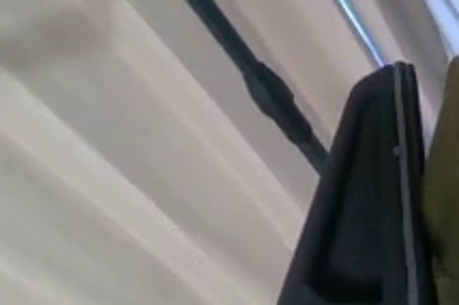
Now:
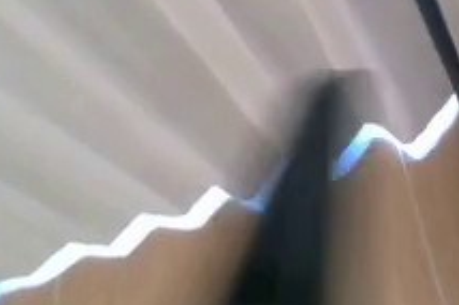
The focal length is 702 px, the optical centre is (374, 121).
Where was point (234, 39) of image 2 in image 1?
[193, 245]
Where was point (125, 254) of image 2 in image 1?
out of view
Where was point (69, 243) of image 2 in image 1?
out of view
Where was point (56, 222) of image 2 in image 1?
out of view
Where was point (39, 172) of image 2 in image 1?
out of view
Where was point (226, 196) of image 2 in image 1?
out of view
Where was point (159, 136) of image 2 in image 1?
out of view
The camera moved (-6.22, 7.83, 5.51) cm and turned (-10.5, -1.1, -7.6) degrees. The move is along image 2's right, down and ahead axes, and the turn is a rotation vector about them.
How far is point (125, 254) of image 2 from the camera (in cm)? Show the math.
Same point in image 1: out of view, so can't triangulate
Depth ≈ 155.8 cm
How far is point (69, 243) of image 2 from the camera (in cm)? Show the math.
Same point in image 1: out of view, so can't triangulate
Depth ≈ 153.1 cm
